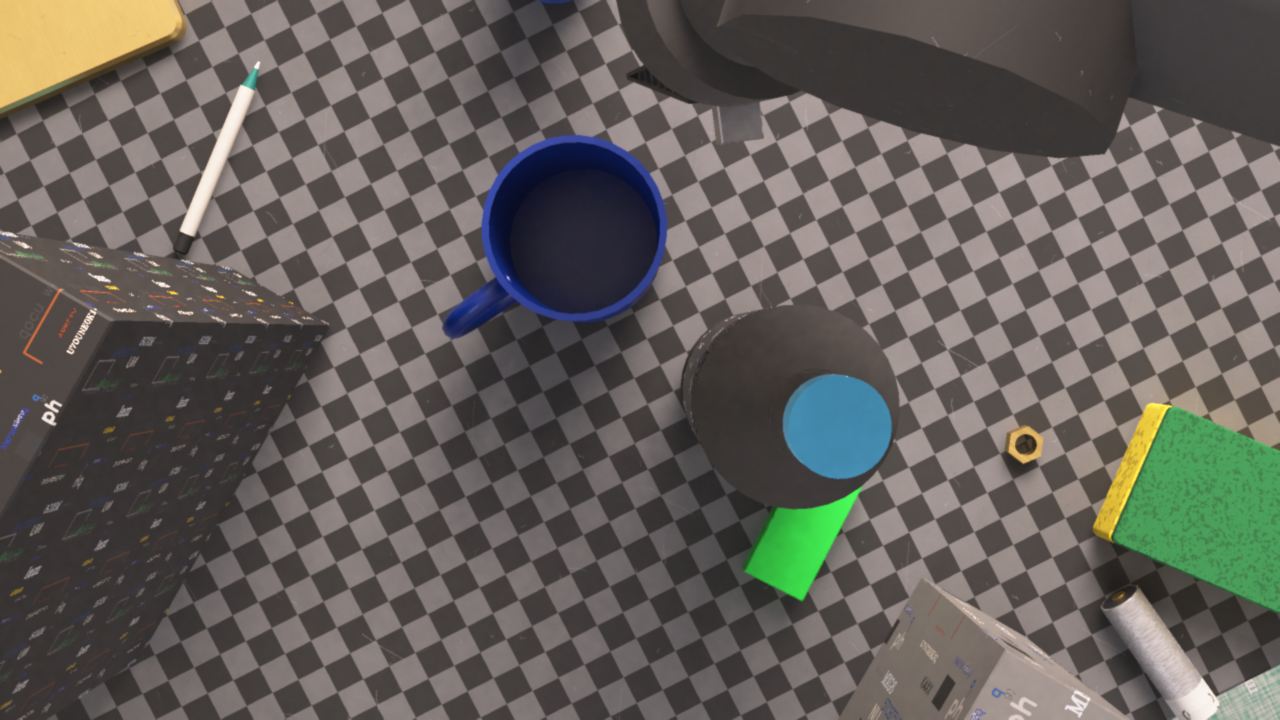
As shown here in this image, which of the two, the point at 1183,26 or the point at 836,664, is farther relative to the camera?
the point at 836,664

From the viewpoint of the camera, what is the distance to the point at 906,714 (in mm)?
628

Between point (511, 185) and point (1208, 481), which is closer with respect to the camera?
point (511, 185)

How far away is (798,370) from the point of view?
483mm

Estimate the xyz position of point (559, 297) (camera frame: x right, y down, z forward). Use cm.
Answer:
(-4.0, -3.1, 71.8)

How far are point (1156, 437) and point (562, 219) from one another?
304 millimetres

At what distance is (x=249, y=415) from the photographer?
2.162 feet

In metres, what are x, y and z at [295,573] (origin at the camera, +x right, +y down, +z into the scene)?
(-0.172, 0.107, 0.724)

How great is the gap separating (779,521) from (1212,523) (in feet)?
0.672

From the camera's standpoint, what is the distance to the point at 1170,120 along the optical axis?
0.720 meters

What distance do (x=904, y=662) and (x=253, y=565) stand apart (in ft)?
1.056

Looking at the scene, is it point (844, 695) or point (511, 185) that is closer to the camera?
point (511, 185)

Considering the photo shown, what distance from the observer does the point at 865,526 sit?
0.724 m

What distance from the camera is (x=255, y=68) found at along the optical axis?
2.344ft

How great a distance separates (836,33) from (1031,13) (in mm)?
40

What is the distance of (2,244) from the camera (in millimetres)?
441

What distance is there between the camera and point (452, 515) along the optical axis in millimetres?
724
